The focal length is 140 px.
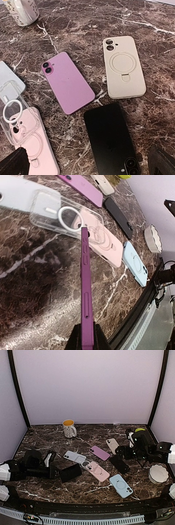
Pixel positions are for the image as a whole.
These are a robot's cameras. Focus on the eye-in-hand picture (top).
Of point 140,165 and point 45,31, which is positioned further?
point 45,31

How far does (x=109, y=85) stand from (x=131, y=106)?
59 mm

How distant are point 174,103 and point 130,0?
35.3 centimetres

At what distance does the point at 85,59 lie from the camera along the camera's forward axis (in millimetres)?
327

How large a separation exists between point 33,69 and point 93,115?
18.9cm

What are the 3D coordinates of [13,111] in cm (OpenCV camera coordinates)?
(-16.3, 5.2, 28.8)

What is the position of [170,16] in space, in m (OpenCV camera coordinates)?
(0.250, -0.212, 0.352)

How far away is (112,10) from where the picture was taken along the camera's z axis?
15.38 inches

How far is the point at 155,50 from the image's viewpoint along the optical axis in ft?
1.013

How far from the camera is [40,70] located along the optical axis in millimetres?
334

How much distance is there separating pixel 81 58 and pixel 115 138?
19.1 centimetres

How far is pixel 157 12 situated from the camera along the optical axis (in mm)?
364

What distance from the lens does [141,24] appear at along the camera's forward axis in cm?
35.0

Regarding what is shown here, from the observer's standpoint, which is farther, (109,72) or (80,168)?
(109,72)

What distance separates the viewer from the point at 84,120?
0.268m

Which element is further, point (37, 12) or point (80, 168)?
point (37, 12)

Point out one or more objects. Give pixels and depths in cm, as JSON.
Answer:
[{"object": "black phone case", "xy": [112, 145], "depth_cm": 23.6}]

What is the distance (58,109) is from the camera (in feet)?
0.938
